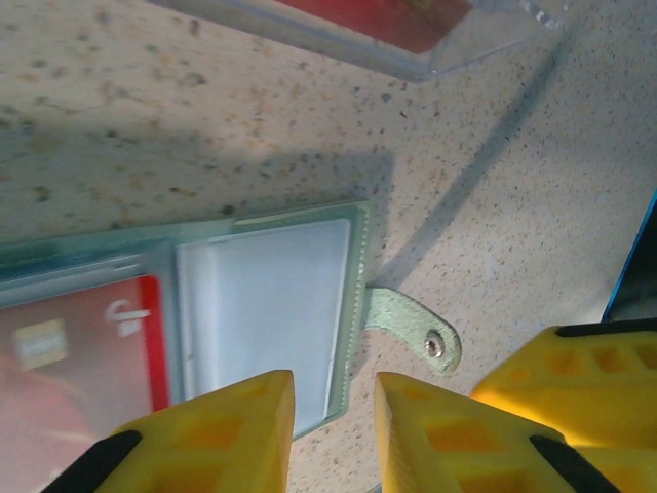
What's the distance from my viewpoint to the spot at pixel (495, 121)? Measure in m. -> 0.196 metres
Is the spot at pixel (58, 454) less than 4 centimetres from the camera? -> No
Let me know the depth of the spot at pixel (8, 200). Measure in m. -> 0.085 metres
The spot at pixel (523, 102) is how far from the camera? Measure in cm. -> 20.6 centimetres
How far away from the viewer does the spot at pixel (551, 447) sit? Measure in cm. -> 6.1 centimetres
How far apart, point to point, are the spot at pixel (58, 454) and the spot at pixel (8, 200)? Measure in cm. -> 6.3 centimetres
